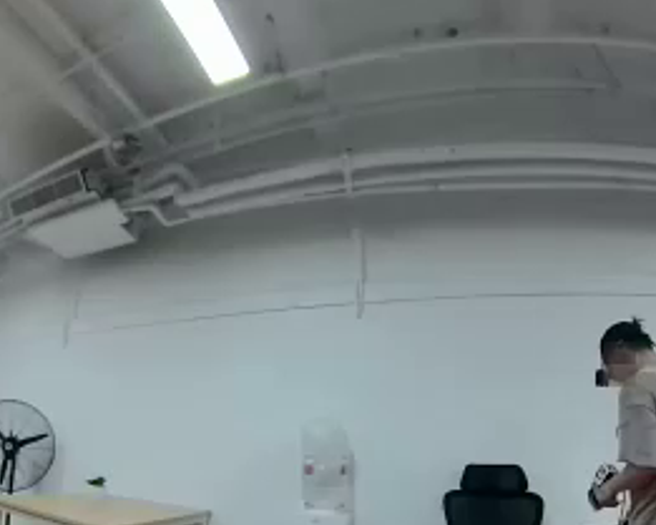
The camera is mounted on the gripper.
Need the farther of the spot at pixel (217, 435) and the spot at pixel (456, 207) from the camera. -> the spot at pixel (456, 207)
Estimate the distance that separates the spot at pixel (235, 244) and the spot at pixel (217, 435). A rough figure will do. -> 1.4 m
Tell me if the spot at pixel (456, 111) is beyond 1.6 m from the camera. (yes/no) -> yes
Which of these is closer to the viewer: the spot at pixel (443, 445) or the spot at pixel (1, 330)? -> the spot at pixel (443, 445)
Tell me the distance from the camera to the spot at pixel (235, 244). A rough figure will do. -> 2.9 m
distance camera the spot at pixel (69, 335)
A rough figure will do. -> 2.8 m
